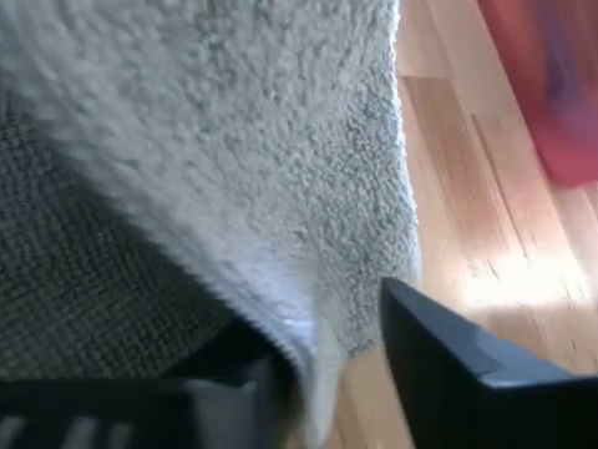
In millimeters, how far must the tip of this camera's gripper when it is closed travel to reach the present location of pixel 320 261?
13

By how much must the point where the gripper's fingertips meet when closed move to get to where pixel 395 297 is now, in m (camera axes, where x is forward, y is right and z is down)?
(-0.017, 0.010, -0.002)

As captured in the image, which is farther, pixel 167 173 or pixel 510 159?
pixel 510 159

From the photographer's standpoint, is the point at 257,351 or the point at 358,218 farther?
the point at 358,218

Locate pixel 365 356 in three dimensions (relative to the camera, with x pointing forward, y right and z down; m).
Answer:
(0.141, 0.023, 0.046)

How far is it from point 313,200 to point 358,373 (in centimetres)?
6.4

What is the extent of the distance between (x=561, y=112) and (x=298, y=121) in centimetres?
19.5

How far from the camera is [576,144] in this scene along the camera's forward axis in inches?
8.89

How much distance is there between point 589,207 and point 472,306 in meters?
0.142

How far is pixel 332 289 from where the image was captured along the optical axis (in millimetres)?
121

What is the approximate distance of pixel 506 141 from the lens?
22.9 centimetres

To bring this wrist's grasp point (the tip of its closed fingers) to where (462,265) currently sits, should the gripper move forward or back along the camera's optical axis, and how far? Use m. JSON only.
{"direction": "forward", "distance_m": 0.070}

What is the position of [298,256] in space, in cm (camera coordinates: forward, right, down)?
(11.1, 0.0, 0.9)

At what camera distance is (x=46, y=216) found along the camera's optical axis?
10.5cm

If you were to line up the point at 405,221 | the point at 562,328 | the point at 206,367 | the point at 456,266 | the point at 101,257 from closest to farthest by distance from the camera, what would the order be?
1. the point at 206,367
2. the point at 101,257
3. the point at 405,221
4. the point at 456,266
5. the point at 562,328

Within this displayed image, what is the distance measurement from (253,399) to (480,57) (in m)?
0.255

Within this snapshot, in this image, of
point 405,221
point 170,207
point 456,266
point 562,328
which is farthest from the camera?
point 562,328

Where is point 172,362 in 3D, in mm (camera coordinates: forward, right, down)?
(109, -34, 37)

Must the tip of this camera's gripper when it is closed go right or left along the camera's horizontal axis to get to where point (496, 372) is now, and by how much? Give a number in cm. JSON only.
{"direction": "right", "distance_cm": 1.7}

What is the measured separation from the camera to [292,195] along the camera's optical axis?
0.110 m

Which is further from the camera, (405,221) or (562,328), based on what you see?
(562,328)

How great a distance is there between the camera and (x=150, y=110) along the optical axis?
0.083 meters

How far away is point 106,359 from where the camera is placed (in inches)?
4.03

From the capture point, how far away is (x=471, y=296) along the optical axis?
17.6 cm

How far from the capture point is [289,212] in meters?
0.110

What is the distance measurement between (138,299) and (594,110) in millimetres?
243

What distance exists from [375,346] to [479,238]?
83 mm
